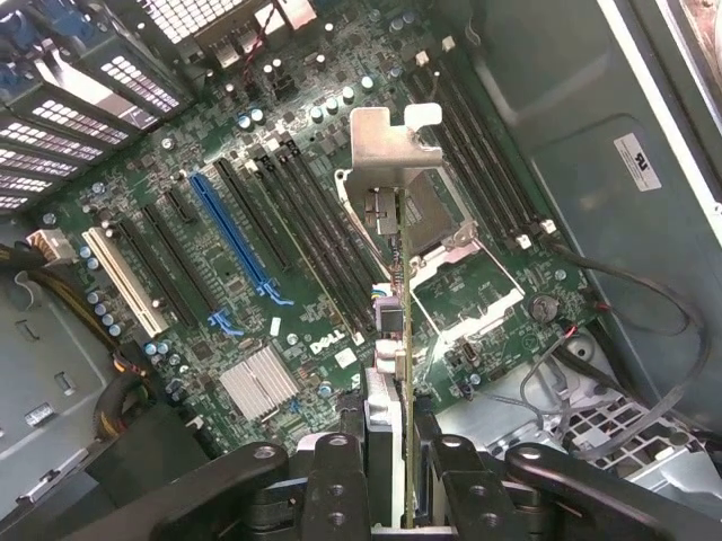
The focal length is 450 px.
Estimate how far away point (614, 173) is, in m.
0.24
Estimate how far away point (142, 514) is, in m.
0.08
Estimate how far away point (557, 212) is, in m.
0.32
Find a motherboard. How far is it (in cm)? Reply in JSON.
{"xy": [229, 233], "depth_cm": 31.1}
